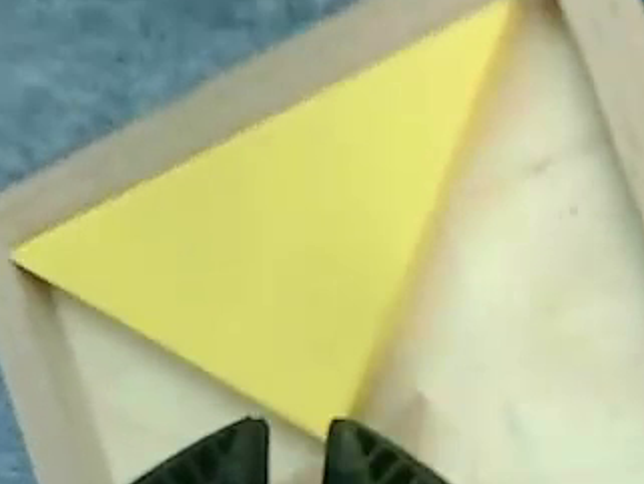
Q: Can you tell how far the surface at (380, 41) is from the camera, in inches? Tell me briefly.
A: Roughly 5.2 inches from the viewpoint.
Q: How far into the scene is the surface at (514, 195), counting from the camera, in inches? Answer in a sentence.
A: It's 5.2 inches away.
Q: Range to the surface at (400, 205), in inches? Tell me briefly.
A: Depth: 5.1 inches.
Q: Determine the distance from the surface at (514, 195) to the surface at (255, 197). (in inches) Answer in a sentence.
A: The distance is about 1.5 inches.
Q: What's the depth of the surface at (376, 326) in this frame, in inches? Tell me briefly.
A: Around 5.2 inches.
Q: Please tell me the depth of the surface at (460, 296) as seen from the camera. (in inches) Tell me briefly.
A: Close to 5.3 inches.
